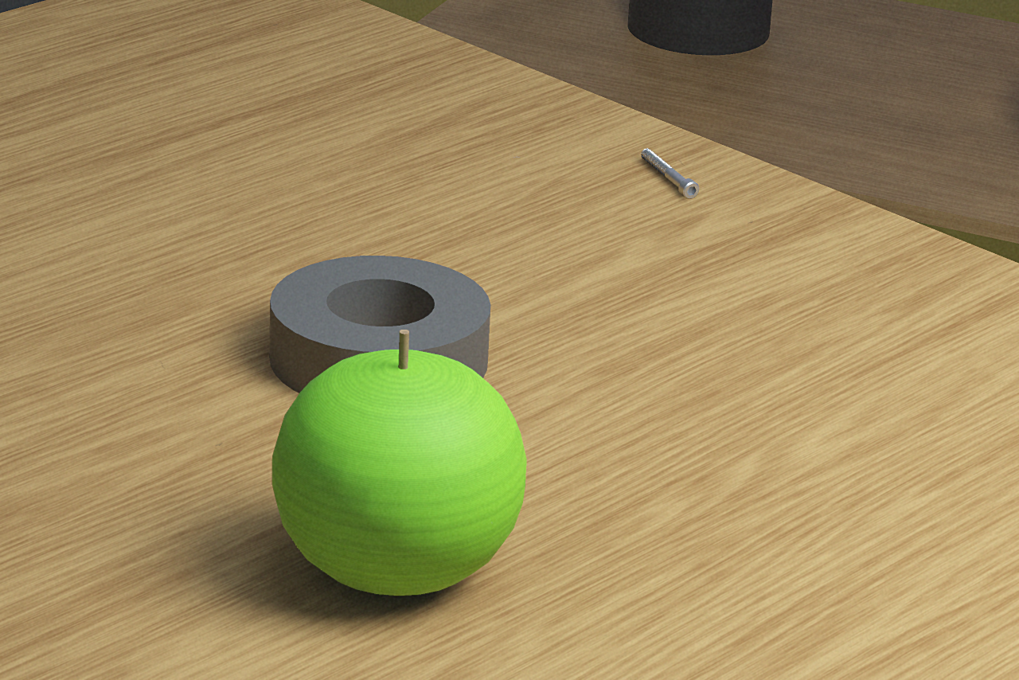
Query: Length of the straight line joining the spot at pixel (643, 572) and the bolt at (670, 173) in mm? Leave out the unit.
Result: 256
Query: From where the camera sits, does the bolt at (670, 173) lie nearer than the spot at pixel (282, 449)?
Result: No.
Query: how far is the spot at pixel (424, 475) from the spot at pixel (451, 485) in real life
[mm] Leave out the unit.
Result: 7
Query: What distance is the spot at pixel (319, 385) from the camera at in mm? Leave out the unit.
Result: 793
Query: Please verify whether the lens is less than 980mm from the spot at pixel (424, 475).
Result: Yes.
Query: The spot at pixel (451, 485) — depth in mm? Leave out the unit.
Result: 776
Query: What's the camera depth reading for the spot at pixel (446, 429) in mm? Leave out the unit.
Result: 778
